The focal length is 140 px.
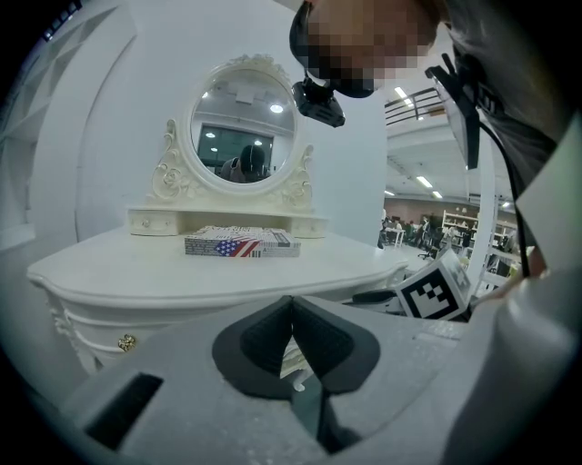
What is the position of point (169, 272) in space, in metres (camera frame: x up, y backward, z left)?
(-0.070, -0.178, 0.201)

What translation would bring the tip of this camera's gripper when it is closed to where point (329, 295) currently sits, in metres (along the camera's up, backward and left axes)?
(-0.059, -0.107, -0.058)

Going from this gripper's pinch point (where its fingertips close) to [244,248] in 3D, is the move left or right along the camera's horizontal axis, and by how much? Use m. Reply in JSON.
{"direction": "left", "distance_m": 0.108}

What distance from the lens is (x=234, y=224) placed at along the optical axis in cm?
42.8

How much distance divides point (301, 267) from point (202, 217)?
33.6cm

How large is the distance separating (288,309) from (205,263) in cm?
20.6

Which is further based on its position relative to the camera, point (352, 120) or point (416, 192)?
point (416, 192)

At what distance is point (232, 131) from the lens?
1.574 feet

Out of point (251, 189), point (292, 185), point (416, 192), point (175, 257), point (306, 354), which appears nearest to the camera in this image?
point (306, 354)

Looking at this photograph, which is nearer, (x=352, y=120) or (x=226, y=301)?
(x=226, y=301)

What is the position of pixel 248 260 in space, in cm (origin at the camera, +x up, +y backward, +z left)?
(-6.2, -27.3, 8.8)

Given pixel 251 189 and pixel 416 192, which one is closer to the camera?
pixel 251 189

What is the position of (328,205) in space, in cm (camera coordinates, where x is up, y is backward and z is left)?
(13.1, -71.0, -20.0)

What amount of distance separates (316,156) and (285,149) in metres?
0.15

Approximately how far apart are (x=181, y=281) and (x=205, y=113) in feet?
2.09

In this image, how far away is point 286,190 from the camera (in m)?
0.58

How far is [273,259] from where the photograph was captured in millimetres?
290

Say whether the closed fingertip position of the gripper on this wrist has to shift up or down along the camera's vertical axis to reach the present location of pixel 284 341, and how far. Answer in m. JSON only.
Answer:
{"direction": "down", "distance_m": 0.033}

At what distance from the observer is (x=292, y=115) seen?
56.4 centimetres

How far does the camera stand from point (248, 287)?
0.592 feet

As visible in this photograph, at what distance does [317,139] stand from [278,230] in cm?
52.0

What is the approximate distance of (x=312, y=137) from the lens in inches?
23.46

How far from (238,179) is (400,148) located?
349.7 cm

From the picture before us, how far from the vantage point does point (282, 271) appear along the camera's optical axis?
24.2cm

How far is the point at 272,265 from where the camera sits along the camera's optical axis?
0.26 meters

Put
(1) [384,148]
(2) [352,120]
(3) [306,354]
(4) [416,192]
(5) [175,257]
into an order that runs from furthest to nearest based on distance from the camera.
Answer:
1. (4) [416,192]
2. (1) [384,148]
3. (2) [352,120]
4. (5) [175,257]
5. (3) [306,354]

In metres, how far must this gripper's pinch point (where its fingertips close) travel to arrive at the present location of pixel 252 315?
0.05
